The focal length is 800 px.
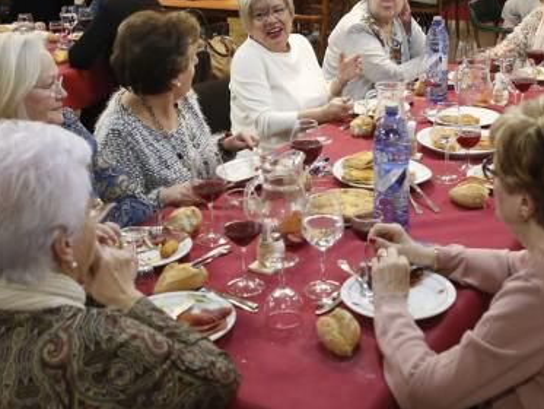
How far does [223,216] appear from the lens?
2291 mm

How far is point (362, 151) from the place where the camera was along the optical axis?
113 inches

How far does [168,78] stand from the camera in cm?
258

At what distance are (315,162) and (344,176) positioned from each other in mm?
115

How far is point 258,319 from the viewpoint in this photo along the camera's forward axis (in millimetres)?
1781

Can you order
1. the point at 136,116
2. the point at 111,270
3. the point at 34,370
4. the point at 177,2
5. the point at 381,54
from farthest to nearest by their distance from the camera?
the point at 177,2, the point at 381,54, the point at 136,116, the point at 111,270, the point at 34,370

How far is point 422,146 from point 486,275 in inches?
43.4

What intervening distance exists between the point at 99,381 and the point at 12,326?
17 centimetres

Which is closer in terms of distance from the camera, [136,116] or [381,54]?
[136,116]

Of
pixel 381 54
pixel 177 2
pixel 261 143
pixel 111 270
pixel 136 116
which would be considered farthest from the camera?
pixel 177 2

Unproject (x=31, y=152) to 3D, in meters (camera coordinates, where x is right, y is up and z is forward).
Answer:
(-0.39, 0.08, 1.33)

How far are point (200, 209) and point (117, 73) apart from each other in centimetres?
55

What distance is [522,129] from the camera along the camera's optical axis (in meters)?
1.49

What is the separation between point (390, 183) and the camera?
7.00 feet

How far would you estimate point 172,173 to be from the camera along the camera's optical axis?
266 cm

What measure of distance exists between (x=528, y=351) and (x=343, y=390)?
36 centimetres

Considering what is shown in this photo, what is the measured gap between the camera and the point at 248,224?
1.97m

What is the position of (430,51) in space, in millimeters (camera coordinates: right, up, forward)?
(761, 724, 3756)

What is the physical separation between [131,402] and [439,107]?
7.89 feet

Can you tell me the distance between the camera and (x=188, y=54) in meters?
2.61

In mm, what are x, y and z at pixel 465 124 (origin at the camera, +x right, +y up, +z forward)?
(733, 298, 2958)

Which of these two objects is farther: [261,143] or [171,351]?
[261,143]

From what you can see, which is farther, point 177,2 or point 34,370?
point 177,2
